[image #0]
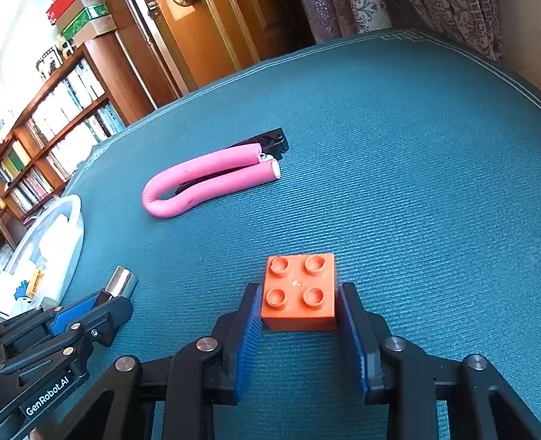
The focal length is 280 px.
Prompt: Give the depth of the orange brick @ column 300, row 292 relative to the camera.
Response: Approx. 4.4 inches.

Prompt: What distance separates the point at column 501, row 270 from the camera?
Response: Approx. 3.7 inches.

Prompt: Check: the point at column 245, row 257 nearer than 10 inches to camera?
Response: Yes.

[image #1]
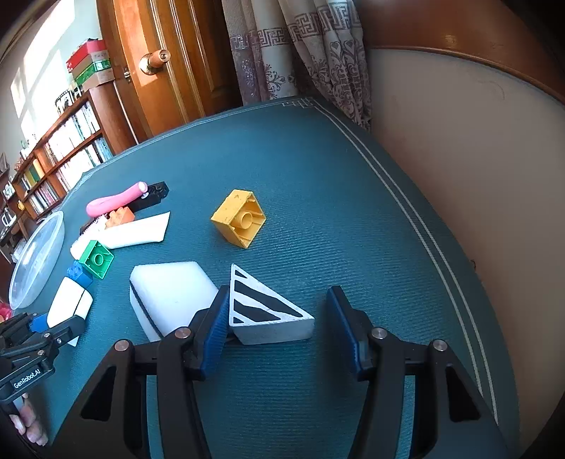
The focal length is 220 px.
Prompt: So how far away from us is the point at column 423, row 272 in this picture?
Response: Approx. 5.0 inches.

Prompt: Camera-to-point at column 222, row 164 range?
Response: Approx. 10.6 inches.

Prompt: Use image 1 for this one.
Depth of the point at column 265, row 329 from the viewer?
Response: Approx. 4.0 inches.

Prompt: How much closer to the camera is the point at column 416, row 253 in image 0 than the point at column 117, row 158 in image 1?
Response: 13.0 inches.

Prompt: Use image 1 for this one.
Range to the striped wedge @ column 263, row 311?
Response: Approx. 4.1 inches.

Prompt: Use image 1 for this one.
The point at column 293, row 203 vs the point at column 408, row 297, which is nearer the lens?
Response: The point at column 408, row 297.

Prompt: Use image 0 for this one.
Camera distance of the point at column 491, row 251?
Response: Approx. 4.0 inches.

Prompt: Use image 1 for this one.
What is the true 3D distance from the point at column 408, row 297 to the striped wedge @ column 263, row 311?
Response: Approx. 3.6 inches.

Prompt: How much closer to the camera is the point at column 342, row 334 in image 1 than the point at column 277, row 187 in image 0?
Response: 4.5 inches.

